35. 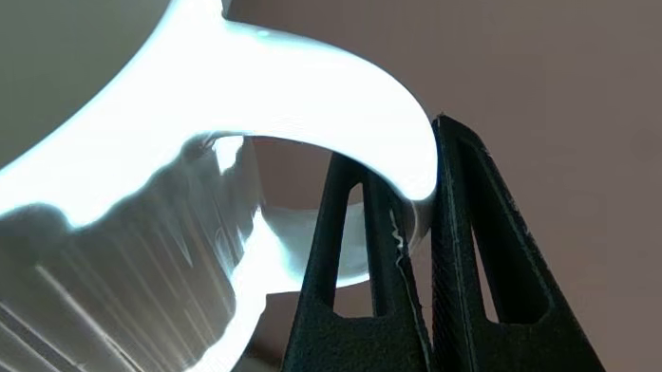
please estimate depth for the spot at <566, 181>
approximately 47.5 cm
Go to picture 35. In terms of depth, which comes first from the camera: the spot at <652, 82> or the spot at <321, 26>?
the spot at <652, 82>
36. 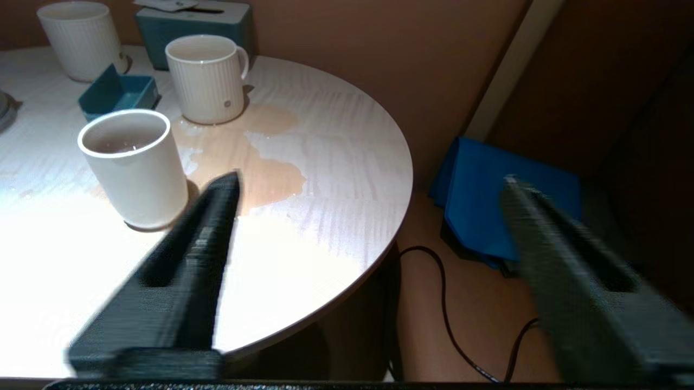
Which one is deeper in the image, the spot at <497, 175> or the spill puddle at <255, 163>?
the spot at <497, 175>
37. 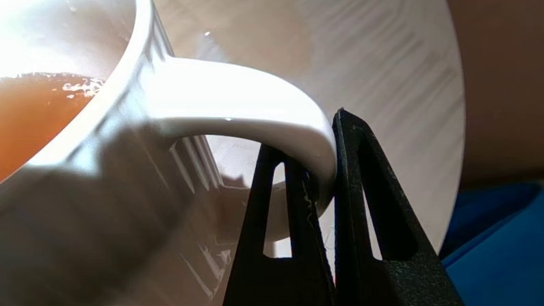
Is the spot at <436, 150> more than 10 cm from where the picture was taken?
yep
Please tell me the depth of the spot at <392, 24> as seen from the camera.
approximately 36.4 cm
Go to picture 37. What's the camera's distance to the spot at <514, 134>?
approximately 59.5 cm
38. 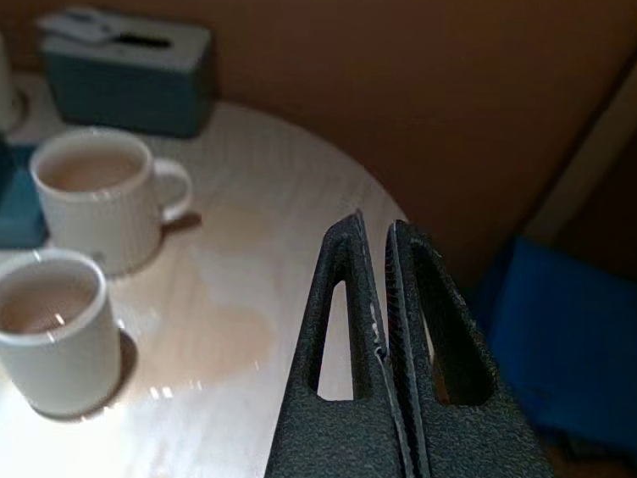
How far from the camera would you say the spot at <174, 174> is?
approximately 49.1 cm
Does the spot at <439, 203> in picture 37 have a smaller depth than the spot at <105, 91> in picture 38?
yep
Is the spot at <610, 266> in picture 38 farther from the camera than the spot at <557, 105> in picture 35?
yep
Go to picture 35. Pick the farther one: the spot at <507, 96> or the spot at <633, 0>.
the spot at <507, 96>
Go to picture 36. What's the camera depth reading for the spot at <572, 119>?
approximately 71.4 cm
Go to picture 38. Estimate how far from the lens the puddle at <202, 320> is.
approximately 46.1 cm
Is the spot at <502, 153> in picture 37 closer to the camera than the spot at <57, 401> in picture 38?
nope
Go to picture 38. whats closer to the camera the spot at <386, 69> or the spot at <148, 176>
the spot at <148, 176>
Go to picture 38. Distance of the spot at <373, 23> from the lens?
approximately 63.8 cm
